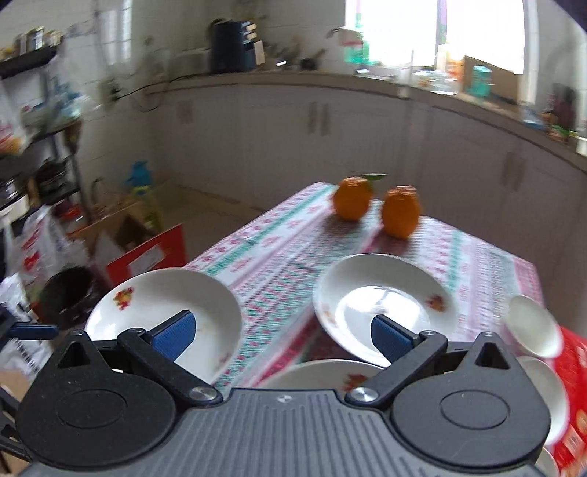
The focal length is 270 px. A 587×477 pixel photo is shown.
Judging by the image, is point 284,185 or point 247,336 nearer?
point 247,336

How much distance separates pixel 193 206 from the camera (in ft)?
5.777

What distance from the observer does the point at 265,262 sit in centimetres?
40.0

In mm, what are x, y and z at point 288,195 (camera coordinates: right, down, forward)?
(20, -285, 1366)

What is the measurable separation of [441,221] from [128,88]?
6.287 ft

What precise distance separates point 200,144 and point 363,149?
963mm

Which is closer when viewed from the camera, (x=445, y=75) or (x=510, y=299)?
(x=510, y=299)

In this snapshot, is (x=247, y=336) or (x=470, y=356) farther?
(x=247, y=336)

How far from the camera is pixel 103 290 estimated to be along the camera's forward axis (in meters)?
0.768

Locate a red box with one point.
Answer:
[572,396]

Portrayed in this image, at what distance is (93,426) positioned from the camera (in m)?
0.037

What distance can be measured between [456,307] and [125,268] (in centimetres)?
84.4

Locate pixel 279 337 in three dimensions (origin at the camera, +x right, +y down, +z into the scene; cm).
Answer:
(-0.5, 9.5, 29.5)

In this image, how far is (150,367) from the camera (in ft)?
0.212

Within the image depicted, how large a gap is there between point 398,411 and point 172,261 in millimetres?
958

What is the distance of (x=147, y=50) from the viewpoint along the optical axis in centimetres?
127.3

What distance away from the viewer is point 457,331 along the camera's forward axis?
29.7 cm

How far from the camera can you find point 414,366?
2.65 inches
